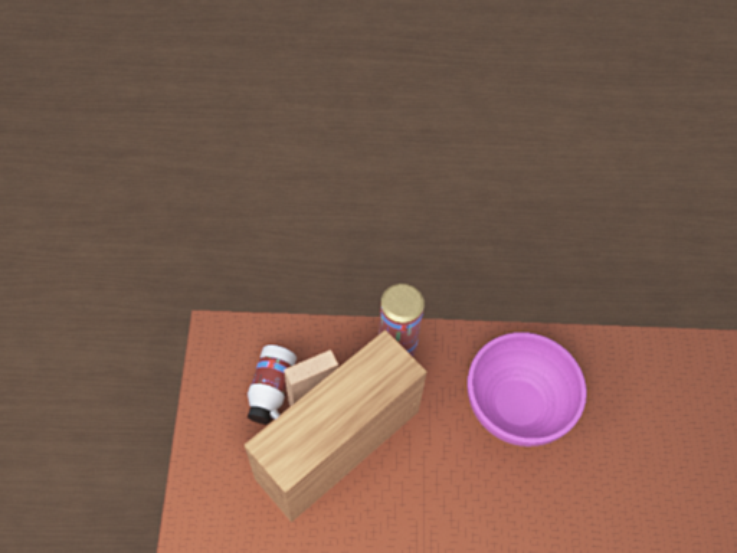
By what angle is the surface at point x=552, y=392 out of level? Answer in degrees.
approximately 36 deg
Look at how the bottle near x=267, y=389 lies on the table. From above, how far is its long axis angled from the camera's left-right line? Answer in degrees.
approximately 76 deg
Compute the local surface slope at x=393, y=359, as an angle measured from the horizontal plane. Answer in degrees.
approximately 0 deg
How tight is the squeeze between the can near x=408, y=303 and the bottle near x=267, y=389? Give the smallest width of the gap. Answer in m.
approximately 0.11 meters
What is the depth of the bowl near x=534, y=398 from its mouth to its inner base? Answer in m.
approximately 0.06 meters
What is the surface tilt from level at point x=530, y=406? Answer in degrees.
approximately 0 deg
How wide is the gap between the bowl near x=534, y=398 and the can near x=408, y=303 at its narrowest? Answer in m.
approximately 0.08 meters
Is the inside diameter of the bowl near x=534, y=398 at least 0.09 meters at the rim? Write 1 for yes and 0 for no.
1
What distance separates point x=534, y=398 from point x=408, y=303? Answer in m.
approximately 0.23 meters
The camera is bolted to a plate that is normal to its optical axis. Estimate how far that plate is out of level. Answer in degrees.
approximately 29 deg
